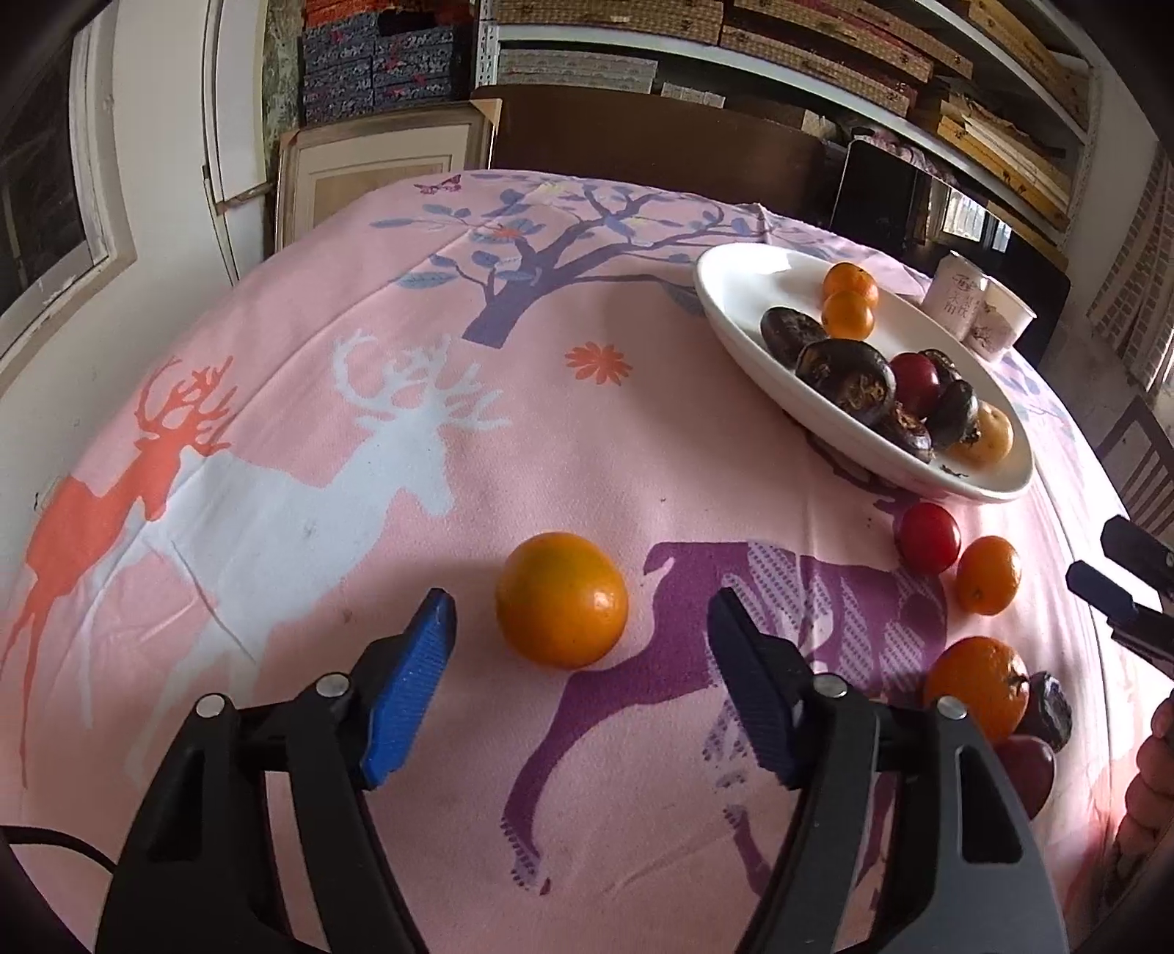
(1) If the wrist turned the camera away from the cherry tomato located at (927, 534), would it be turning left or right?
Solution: left
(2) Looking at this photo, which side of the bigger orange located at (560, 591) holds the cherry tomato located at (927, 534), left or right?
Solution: right
